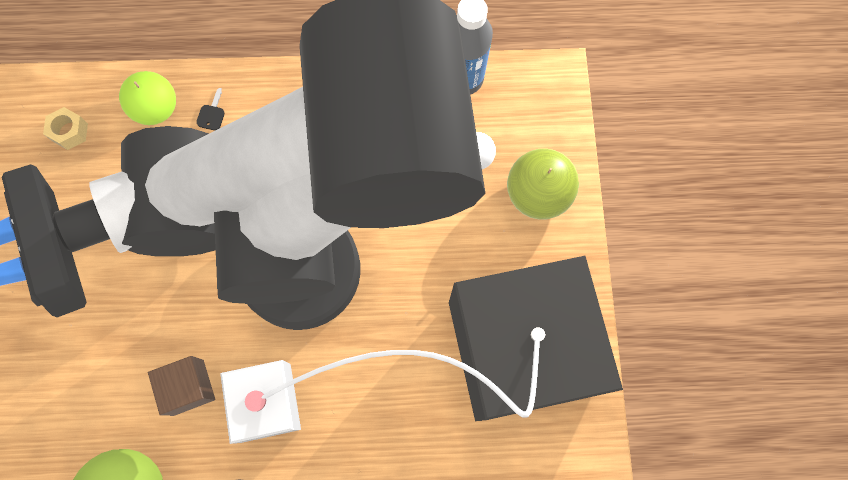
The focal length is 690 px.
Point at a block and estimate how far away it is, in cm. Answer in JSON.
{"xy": [181, 386], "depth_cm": 68.1}
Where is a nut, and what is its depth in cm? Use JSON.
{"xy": [59, 121], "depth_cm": 79.0}
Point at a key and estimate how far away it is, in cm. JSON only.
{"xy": [211, 114], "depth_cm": 80.3}
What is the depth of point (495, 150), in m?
0.771
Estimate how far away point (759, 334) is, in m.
1.412
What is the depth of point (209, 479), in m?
0.701
